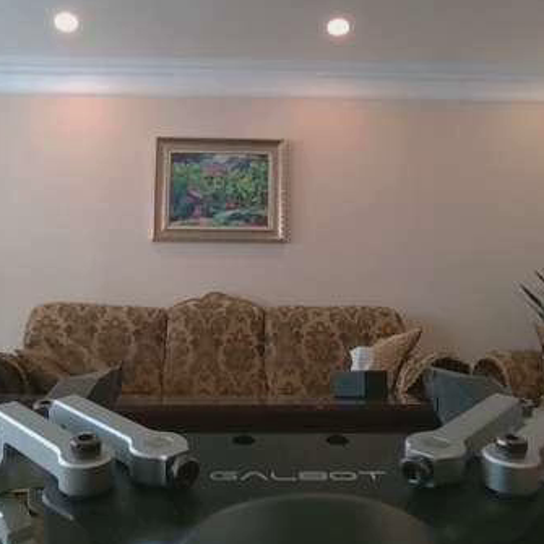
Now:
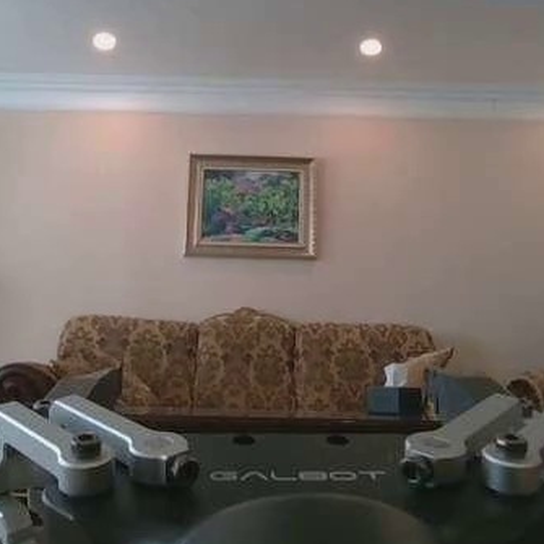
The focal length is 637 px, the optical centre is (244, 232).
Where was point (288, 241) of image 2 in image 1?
[257, 224]
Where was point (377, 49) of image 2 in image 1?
[345, 29]
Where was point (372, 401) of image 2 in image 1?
[338, 384]
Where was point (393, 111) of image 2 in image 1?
[362, 92]
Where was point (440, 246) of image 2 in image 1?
[409, 227]
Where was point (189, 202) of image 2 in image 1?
[156, 186]
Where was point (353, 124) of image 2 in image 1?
[321, 105]
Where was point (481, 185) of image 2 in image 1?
[449, 166]
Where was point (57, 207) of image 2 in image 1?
[21, 192]
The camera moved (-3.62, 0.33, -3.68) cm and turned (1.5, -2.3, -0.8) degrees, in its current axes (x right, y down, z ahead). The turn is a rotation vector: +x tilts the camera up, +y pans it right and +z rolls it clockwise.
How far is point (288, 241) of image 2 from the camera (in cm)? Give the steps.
Match in image 1: (257, 224)
Lens distortion: small
With the camera's turn undone = (257, 224) rotated by (-1.5, 2.3, 0.8) degrees = (283, 241)
Disparity in x = 283 - 288 = -5 px, too small to triangulate
Depth: about 380.8 cm
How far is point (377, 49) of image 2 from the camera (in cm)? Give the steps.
Match in image 1: (345, 29)
Lens distortion: small
With the camera's turn undone = (345, 29) rotated by (-1.5, 2.3, 0.8) degrees = (373, 47)
Disparity in x = 373 - 377 = -4 px, too small to triangulate
Depth: about 366.0 cm
